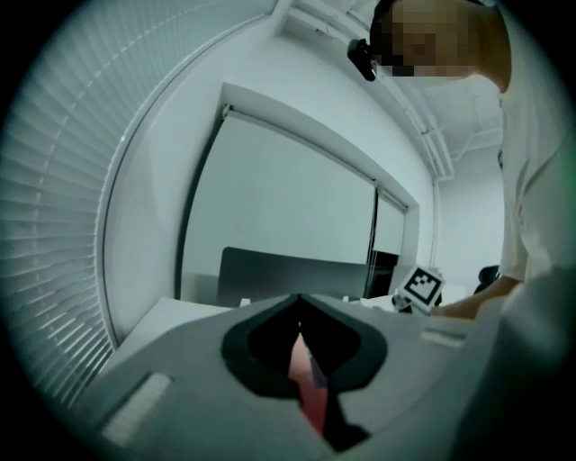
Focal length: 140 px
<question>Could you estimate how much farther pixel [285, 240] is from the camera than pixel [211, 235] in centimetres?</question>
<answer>about 17.1 cm</answer>
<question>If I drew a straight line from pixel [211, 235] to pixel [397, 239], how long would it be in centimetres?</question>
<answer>about 183.8 cm</answer>
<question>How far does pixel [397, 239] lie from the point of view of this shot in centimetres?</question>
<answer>about 139.4 cm</answer>
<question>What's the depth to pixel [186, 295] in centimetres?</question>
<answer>about 55.4 cm</answer>
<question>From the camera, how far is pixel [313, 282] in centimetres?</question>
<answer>about 63.0 cm</answer>
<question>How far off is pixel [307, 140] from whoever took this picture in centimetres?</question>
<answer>about 88.0 cm</answer>
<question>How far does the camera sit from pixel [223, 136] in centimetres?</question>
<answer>about 63.2 cm</answer>
